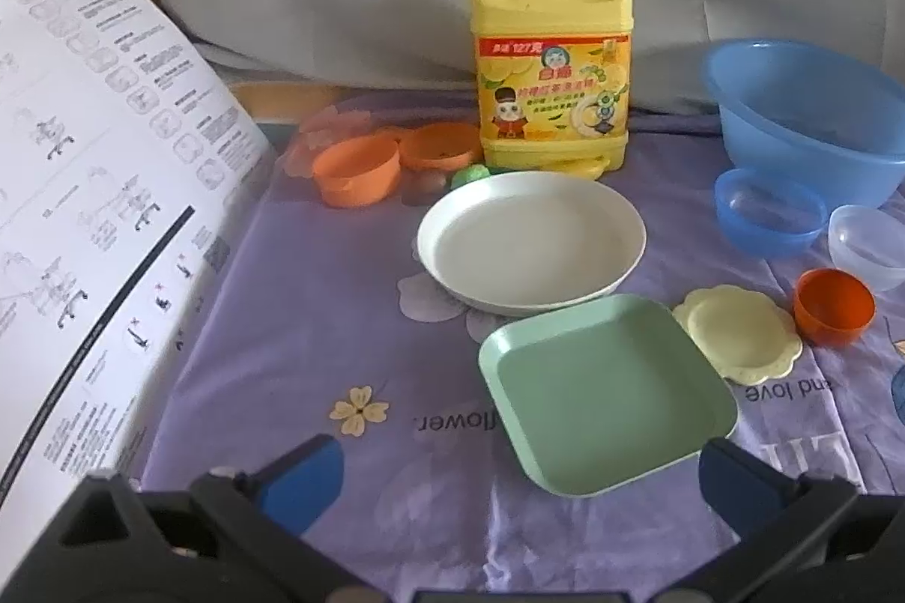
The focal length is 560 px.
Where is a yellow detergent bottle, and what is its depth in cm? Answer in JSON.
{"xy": [552, 49], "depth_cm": 46.8}
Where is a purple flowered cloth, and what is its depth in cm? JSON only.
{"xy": [327, 329], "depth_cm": 41.6}
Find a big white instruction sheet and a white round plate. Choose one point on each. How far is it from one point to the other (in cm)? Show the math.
Big white instruction sheet: at (91, 171), depth ≈ 41.5 cm
White round plate: at (511, 242), depth ≈ 48.0 cm
Difference in the image plane ≈ 42.0 cm
Depth difference = 48.0 − 41.5 = 6.5 cm
Straight-line distance = √(difference in the image plane² + depth difference²) = √(42.0² + 6.5²) = 42.5 cm
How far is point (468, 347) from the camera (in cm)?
39.4
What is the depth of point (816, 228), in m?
0.434
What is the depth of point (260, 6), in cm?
56.4
